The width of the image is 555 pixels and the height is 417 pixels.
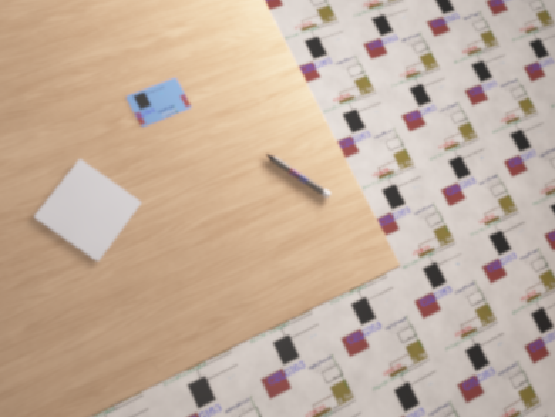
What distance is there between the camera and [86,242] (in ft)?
3.189

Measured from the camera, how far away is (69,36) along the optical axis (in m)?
1.056

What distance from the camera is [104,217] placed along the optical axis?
99.1cm

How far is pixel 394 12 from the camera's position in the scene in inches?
97.54

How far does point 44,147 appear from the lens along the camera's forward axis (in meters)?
0.995
